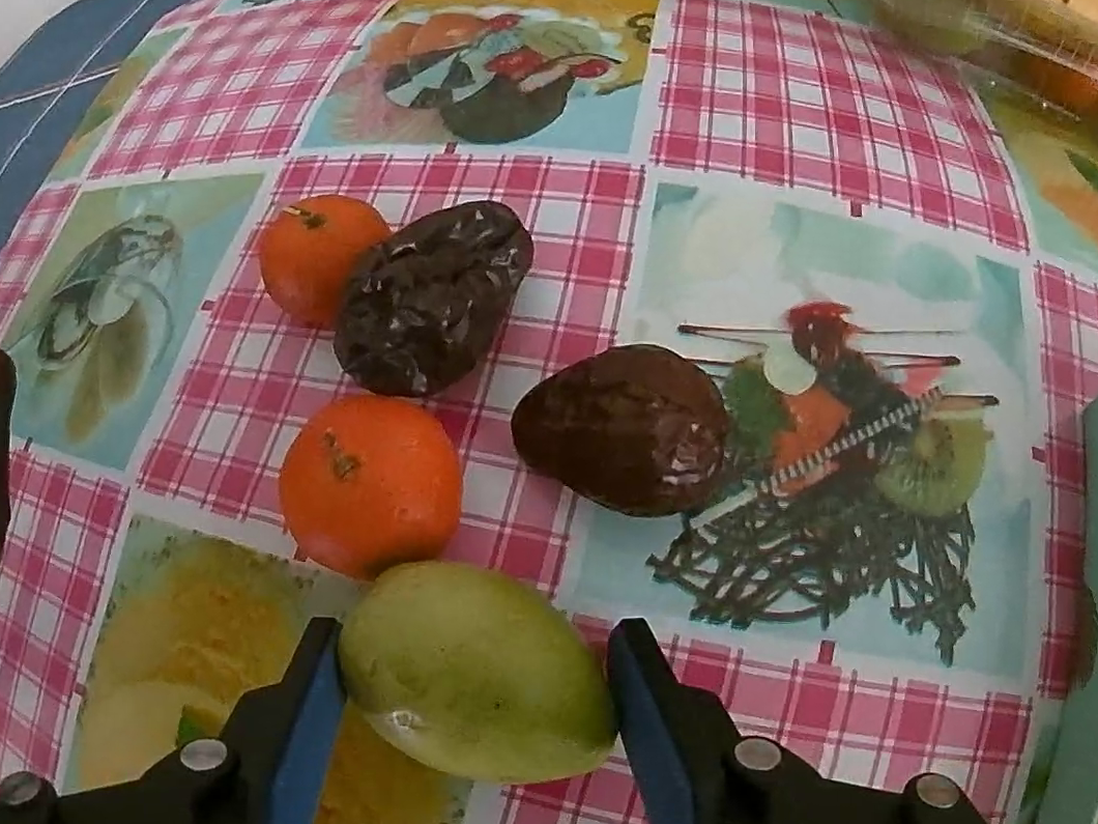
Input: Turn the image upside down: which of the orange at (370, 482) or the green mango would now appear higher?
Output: The green mango.
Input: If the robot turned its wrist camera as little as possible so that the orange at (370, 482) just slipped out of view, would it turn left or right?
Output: Right.
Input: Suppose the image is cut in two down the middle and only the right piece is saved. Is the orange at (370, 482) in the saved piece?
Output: No.
